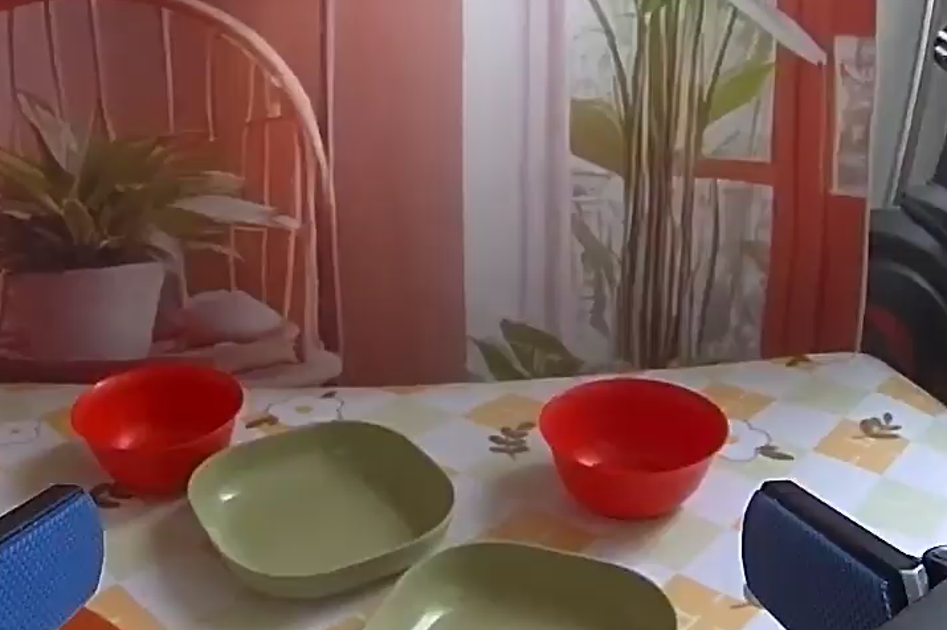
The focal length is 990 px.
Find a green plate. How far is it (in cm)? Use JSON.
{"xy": [323, 507], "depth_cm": 60.4}
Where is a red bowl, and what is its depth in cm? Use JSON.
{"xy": [640, 424], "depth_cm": 65.3}
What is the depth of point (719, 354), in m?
0.935
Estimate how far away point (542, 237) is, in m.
0.884
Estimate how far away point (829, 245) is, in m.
0.902
